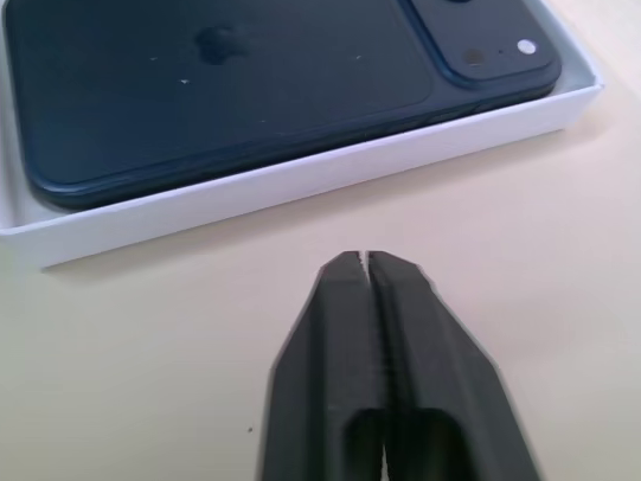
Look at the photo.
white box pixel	(306,183)
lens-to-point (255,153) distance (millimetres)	131
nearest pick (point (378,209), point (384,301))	point (384,301)
